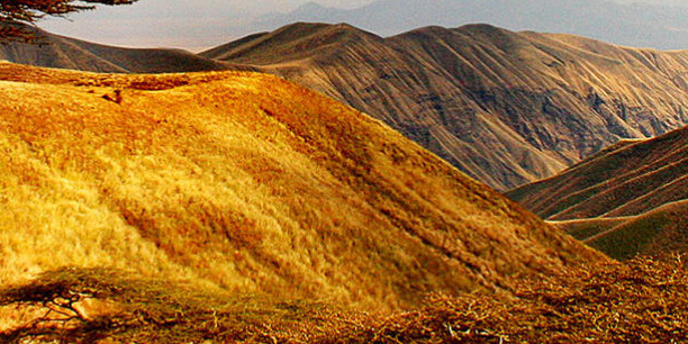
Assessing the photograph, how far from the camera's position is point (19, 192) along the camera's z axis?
32.5 m

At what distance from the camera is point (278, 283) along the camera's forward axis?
35816 millimetres

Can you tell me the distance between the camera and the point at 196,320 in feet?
83.5

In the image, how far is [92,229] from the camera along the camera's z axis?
3295 centimetres

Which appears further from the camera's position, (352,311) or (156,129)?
(156,129)

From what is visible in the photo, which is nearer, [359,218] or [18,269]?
[18,269]

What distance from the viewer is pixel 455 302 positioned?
2504 cm

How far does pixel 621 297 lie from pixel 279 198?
19.8 meters

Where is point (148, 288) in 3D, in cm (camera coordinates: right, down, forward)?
(-645, 383, 2677)

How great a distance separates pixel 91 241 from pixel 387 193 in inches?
748

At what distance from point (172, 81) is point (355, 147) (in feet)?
39.8

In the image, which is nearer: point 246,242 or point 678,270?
point 678,270

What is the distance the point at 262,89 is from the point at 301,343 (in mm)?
31706

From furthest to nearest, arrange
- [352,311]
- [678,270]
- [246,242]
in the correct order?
[246,242], [352,311], [678,270]

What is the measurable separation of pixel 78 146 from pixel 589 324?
24.3 m

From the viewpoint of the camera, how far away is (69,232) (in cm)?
3214

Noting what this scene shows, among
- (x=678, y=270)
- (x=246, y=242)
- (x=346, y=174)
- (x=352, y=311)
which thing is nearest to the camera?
(x=678, y=270)

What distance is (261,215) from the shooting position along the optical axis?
39.1m

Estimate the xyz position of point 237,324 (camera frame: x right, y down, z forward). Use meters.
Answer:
(-3.31, 4.71, 25.38)

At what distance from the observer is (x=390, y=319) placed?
23.6 metres

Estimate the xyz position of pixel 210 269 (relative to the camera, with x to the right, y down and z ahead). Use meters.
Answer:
(-5.67, 4.12, 34.58)

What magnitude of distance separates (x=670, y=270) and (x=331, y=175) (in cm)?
2227

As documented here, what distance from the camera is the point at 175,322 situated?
25459 mm
